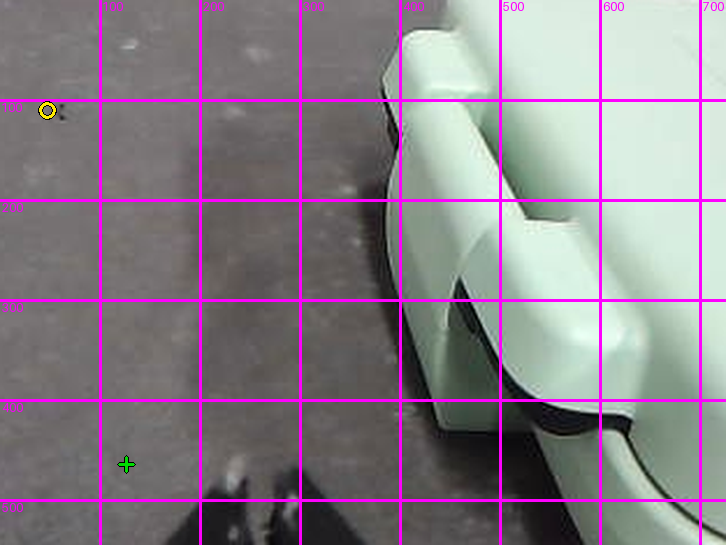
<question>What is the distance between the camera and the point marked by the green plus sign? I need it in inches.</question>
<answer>11.1</answer>
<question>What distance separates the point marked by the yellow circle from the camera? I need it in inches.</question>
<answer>17.5</answer>
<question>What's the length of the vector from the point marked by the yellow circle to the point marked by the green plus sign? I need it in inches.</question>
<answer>8.5</answer>
